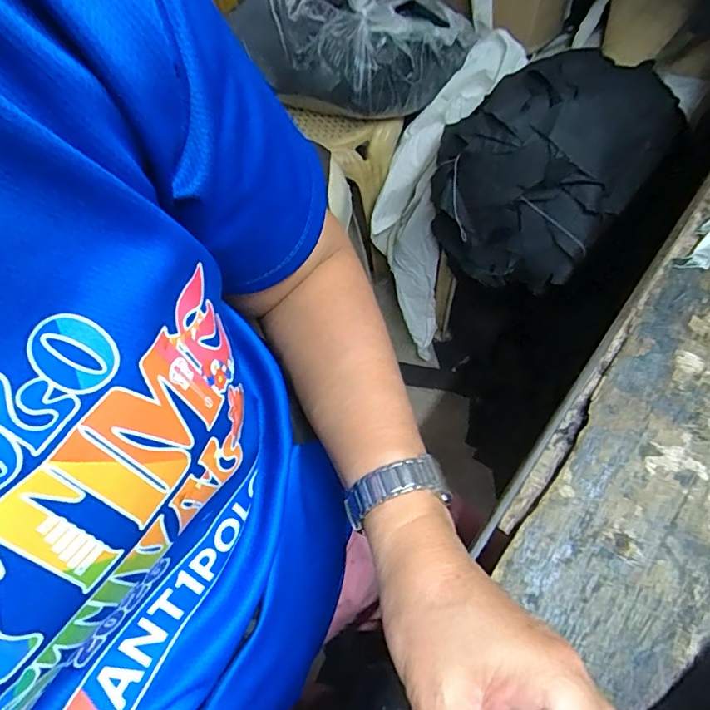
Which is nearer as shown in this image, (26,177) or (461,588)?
(26,177)

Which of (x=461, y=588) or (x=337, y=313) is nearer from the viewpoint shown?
(x=461, y=588)

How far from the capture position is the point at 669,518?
0.33m

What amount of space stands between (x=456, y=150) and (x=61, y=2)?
0.78 meters

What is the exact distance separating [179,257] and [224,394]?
2.35 inches

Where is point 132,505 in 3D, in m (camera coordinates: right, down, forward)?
(-0.077, 0.052, 0.172)

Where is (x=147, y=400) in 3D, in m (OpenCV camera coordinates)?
(-0.072, 0.016, 0.172)

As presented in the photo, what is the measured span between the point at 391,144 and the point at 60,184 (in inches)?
38.86

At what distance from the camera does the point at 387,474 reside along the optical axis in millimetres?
249

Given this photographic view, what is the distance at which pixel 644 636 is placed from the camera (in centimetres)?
30.3

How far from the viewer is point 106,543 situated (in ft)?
0.55

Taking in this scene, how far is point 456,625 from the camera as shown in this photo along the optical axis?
0.643 feet

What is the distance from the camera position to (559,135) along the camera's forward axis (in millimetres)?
674

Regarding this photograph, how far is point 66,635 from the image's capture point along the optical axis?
0.547 feet

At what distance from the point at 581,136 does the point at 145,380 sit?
0.70 metres

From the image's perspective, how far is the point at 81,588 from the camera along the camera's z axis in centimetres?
16.5

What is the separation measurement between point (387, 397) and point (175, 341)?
132 mm

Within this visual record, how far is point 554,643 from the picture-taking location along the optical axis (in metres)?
0.19

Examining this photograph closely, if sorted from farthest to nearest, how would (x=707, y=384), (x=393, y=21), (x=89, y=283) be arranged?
(x=393, y=21) > (x=707, y=384) > (x=89, y=283)

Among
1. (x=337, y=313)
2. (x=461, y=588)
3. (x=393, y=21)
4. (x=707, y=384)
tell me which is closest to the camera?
(x=461, y=588)

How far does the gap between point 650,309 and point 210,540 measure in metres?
0.36

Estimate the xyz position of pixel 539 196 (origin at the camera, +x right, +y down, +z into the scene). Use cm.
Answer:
(26.7, -22.9, 71.6)

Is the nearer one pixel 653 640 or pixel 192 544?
pixel 192 544
